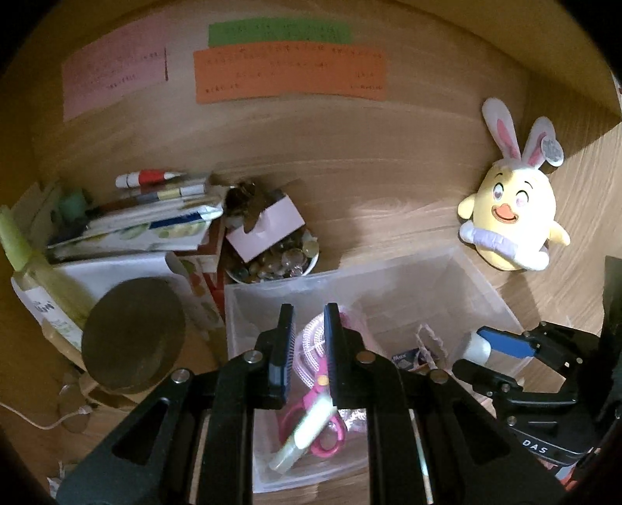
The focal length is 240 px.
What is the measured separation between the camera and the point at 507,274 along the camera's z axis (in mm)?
306

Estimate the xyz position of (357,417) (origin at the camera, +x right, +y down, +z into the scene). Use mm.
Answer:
(36, 127, 149)

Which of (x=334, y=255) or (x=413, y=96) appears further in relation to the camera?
(x=334, y=255)

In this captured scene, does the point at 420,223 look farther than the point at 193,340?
Yes

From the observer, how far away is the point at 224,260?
0.235 m

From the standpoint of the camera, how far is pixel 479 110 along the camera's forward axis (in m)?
0.250

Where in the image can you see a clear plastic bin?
[388,280]

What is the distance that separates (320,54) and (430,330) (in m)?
0.326

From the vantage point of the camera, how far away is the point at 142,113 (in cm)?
17.2

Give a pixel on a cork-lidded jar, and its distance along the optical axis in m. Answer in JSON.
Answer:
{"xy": [131, 333], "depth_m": 0.113}

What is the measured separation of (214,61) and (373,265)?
0.846 ft

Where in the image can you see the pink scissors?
(322, 435)

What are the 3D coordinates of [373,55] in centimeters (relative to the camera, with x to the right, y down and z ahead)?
(6.9, -21.7, 19.1)

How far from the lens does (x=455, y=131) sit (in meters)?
0.271

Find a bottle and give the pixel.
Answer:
[35,272]

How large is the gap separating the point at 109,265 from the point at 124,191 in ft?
0.467

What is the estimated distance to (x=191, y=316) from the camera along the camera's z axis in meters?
0.188

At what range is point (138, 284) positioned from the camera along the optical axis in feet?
0.463

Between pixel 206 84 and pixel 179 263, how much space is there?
6.92 inches

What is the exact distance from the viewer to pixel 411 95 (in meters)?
0.231

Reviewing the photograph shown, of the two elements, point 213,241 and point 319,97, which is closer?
point 213,241
